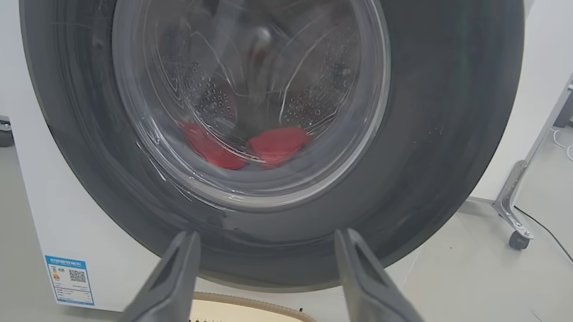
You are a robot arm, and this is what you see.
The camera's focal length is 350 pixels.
Of the pair pixel 281,314 and pixel 479,237, the one farther out is pixel 479,237.
The camera is separated from pixel 330,198 by 41.8 cm.
Weighing pixel 300,317 against pixel 103,115 for camera distance, the nearer is pixel 103,115.
Pixel 330,198 and pixel 479,237 are 81.7 cm apart.
The camera sees pixel 207,86 at a depth of 43.2 cm.
The range from the camera to pixel 408,137 is 38.3 cm.
A string stretched from pixel 300,317 to pixel 207,86 would measure 32.8 cm.
